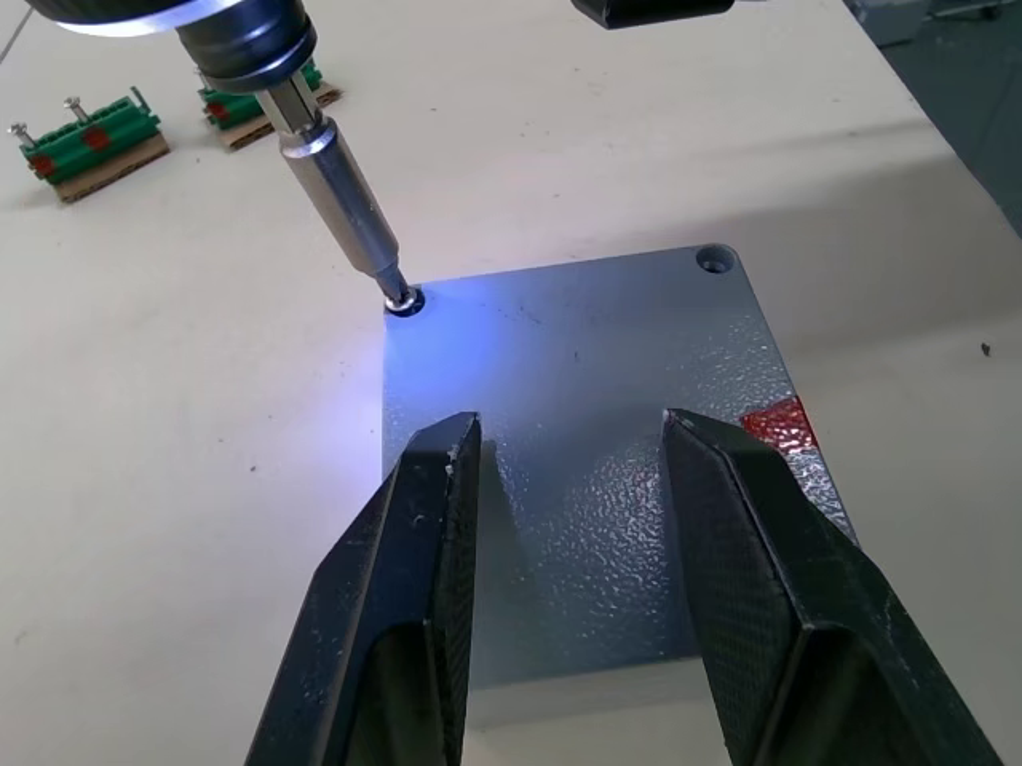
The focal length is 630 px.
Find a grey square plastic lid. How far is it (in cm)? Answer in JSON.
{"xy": [569, 358], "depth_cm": 11.1}
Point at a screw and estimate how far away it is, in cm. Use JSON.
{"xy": [19, 128], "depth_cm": 22.9}
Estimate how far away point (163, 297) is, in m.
0.209
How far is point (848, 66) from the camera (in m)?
0.241
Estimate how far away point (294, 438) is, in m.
0.173
